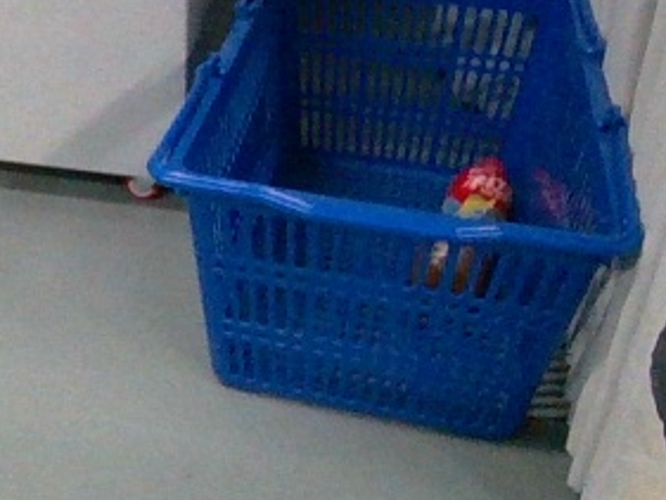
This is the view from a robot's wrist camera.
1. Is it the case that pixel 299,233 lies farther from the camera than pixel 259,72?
No.
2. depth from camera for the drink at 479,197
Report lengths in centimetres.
Roughly 94.2 centimeters.
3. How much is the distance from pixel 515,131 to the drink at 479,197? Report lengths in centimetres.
Roughly 8.5 centimeters.
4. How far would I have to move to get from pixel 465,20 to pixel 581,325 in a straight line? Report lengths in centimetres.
Roughly 35.4 centimeters.
